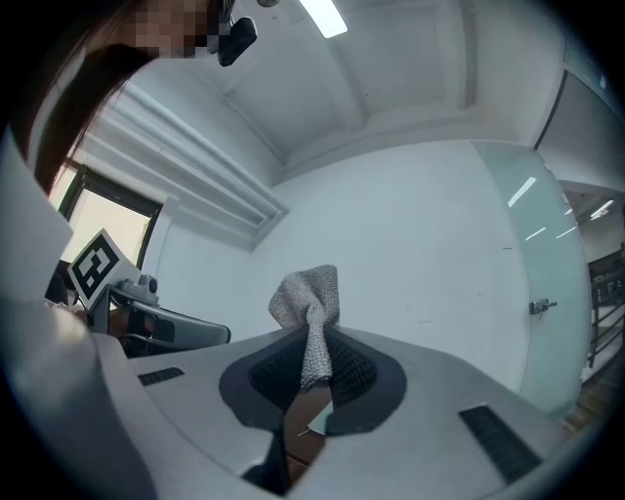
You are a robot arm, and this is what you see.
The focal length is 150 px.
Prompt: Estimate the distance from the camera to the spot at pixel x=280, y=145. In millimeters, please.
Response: 2211 mm.

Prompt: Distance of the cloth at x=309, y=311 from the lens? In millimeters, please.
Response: 111 mm.

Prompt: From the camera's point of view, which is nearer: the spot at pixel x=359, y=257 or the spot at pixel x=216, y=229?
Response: The spot at pixel x=359, y=257.

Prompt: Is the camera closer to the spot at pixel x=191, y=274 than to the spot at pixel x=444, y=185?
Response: No.

